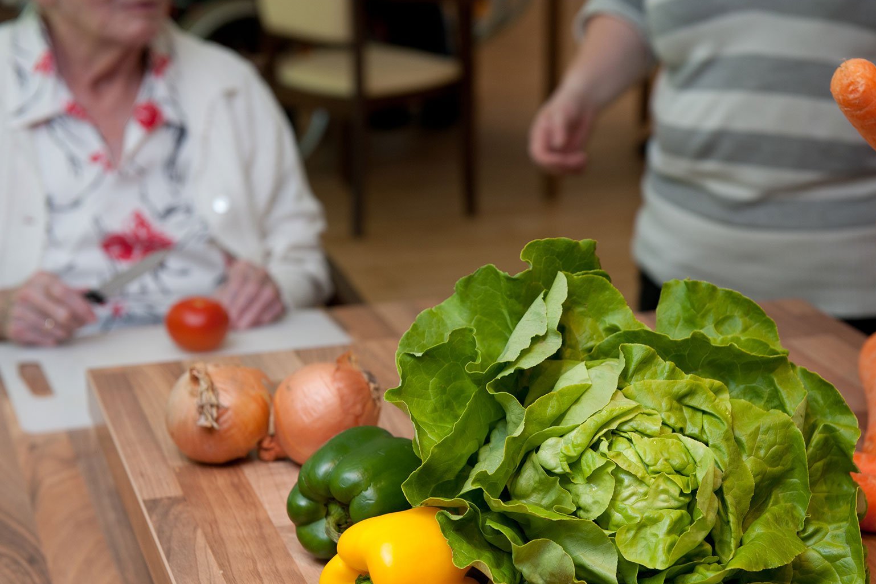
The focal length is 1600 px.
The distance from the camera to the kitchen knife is 1.66 metres.
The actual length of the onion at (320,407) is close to 0.10 metres.
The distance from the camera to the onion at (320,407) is 1.16 metres.
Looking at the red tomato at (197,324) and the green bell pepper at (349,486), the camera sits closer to the green bell pepper.
